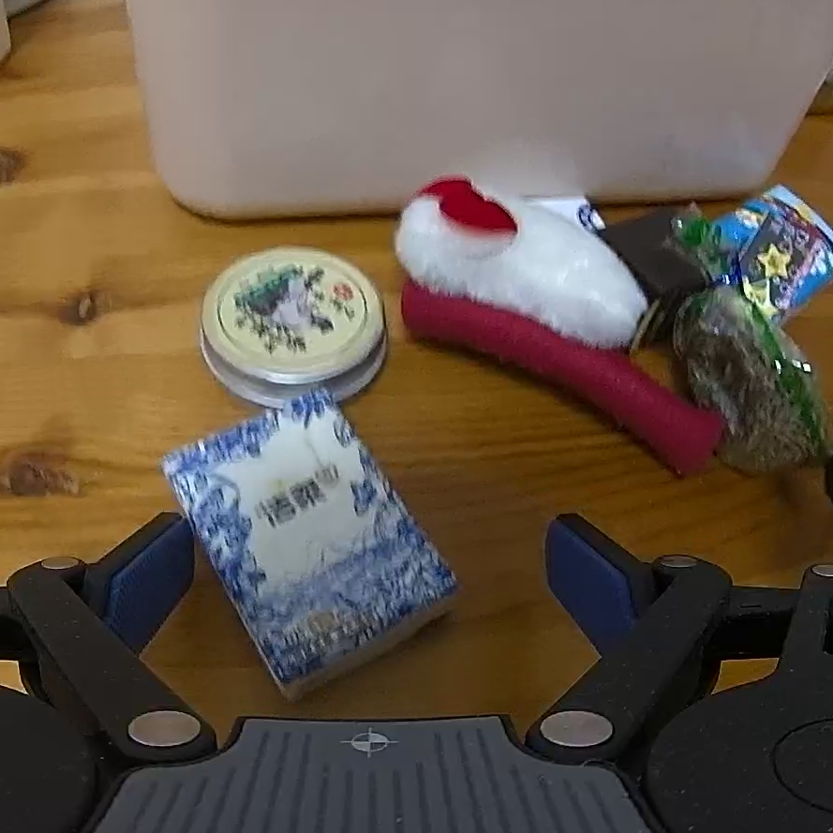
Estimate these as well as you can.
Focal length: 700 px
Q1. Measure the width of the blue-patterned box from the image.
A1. The breadth of the blue-patterned box is about 5 cm.

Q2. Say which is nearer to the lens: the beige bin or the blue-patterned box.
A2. The nearer to the camera, of the beige bin and the blue-patterned box, is the blue-patterned box.

